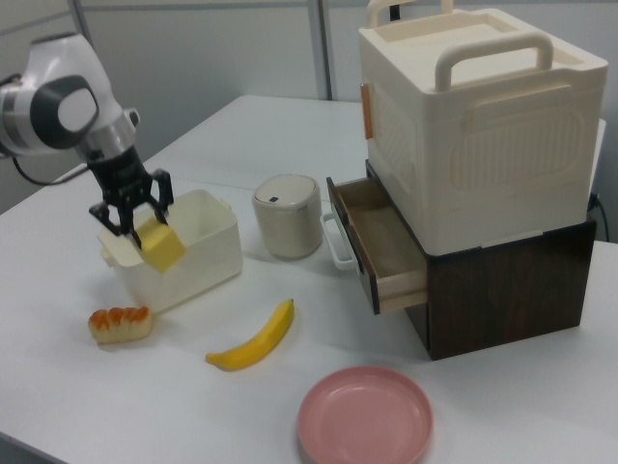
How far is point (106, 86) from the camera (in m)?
0.84
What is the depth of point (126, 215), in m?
0.94
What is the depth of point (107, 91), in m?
0.84
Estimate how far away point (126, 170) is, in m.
0.90
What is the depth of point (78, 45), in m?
0.79
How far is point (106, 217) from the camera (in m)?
0.93
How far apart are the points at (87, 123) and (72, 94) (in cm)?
4.2
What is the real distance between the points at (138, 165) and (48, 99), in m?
0.20
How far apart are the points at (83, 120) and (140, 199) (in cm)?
20.3
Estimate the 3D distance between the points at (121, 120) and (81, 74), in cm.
9.1
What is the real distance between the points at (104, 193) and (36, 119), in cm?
20.9
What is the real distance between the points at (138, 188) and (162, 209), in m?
0.06
